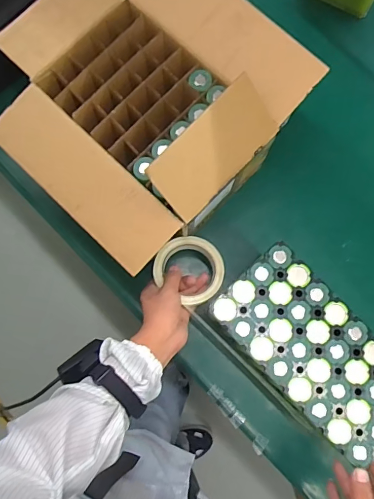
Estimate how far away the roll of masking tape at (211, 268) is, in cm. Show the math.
Endpoints: (161, 247), (219, 290)
Actual span: about 10.7 cm
Span in pixels = sqrt((219 - 161)^2 + (290 - 247)^2) = 72 px
Focal length: about 400 px
Depth = focal length * actual span / span in pixels = 400 * 10.7 / 72 = 59.4 cm
